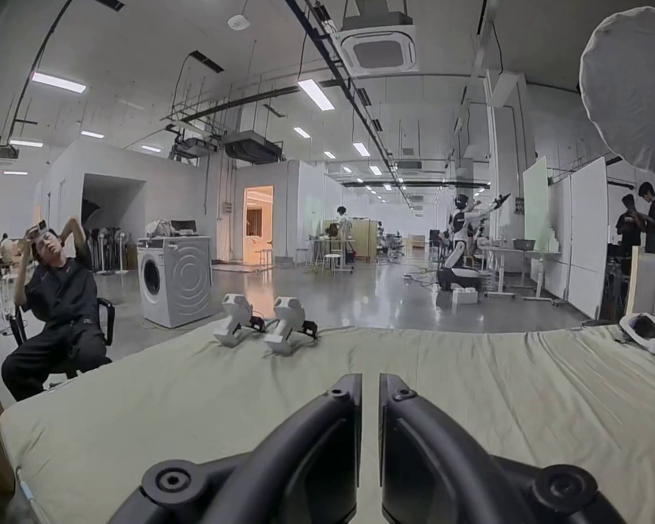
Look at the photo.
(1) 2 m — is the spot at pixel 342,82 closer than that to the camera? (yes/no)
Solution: no
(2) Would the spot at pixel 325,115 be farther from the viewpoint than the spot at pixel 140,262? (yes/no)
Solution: yes
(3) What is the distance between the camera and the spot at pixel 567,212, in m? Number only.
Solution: 2.59
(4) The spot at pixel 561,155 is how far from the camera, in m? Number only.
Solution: 4.66
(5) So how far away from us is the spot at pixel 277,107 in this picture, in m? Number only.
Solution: 6.44
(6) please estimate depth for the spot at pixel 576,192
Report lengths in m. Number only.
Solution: 2.29
